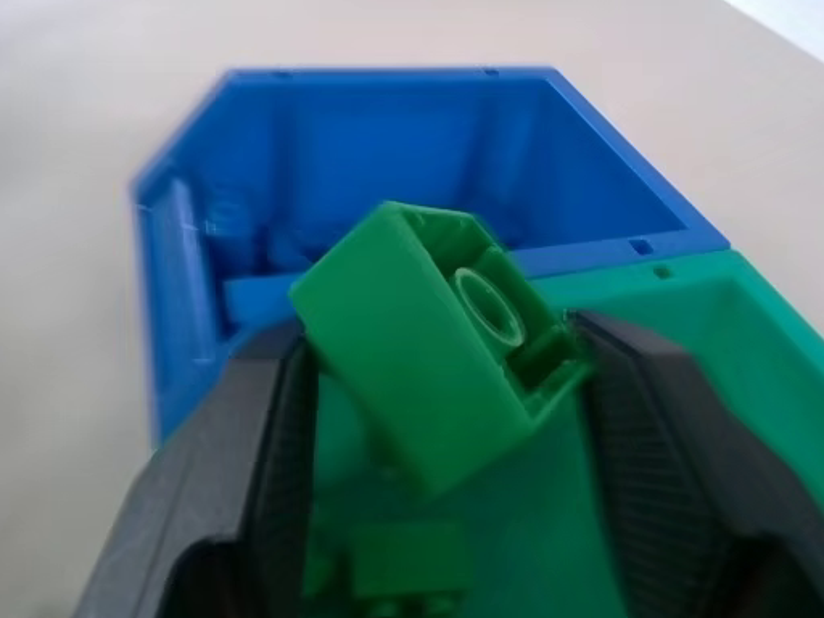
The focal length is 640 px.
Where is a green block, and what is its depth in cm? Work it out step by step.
Location: (419, 313)
Edges: (350, 233), (520, 443)
Span in pixels = √((520 - 350)² + (443 - 233)²) = 270 px
True span ≈ 3.4 cm
Distance from the camera = focal length · true span / span in pixels = 640 · 3.4 / 270 = 8.1 cm
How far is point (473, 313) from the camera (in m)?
0.083
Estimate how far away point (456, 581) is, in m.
0.164
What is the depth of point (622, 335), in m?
0.085
